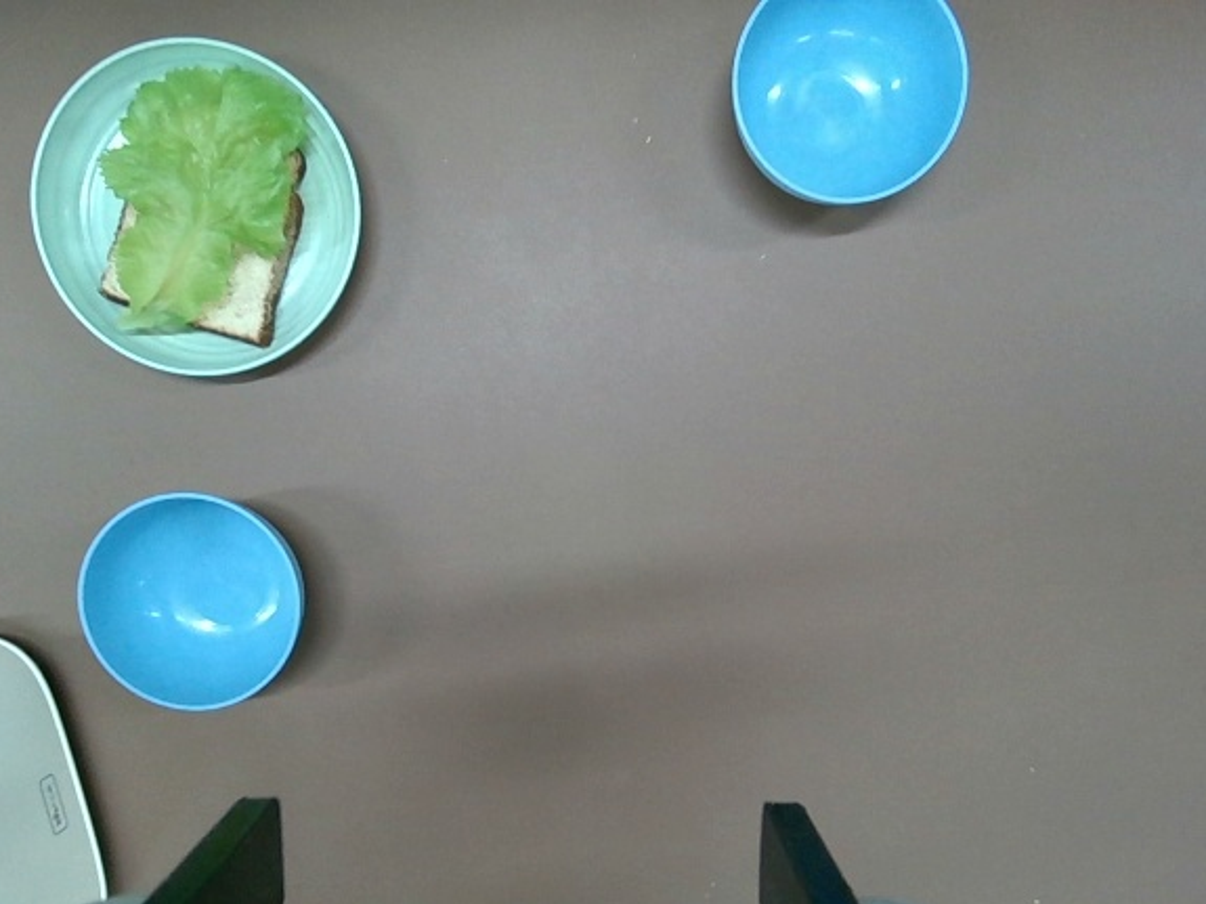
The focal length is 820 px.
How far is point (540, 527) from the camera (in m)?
0.534
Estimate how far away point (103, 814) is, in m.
0.558
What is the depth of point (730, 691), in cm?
54.8
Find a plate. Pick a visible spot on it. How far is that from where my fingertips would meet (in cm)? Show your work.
Where the fingertips would meet: pixel (526, 819), depth ≈ 16.4 cm
Plate: pixel (74, 208), depth ≈ 49.4 cm
Forward = object depth - fingertip depth = 49.4 - 16.4 = 33.0 cm
Right of the fingertips ≈ -29.8 cm
Down from the fingertips ≈ -24.9 cm
Total distance = sqrt(forward^2 + right^2 + down^2) = sqrt(33.0^2 + (-29.8)^2 + (-24.9)^2) = 51.0 cm
